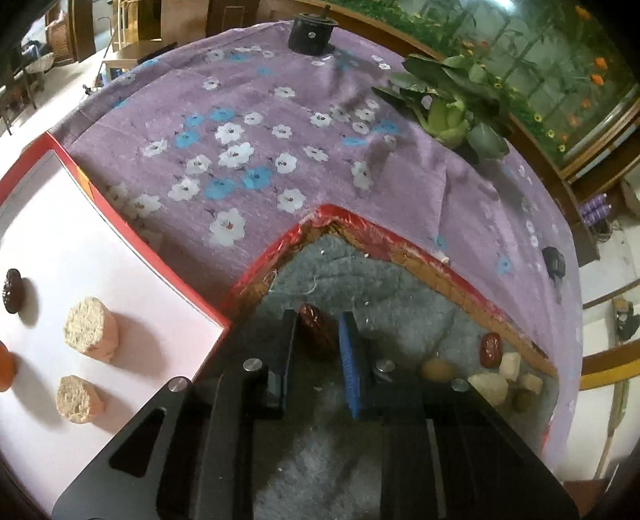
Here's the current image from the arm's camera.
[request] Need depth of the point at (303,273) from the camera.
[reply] Approx. 13.5 centimetres
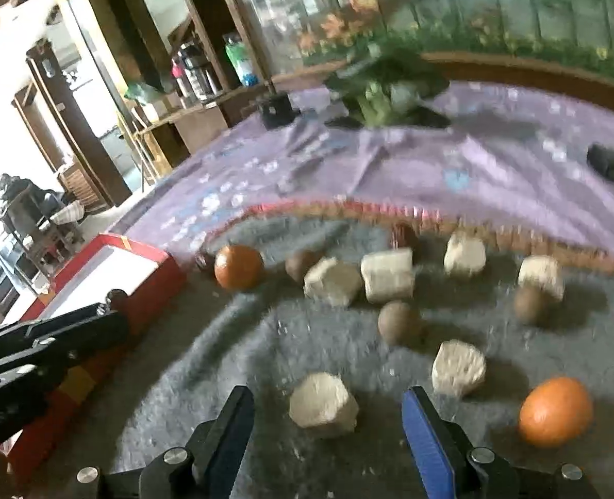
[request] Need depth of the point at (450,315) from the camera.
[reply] Approx. 15.7 centimetres
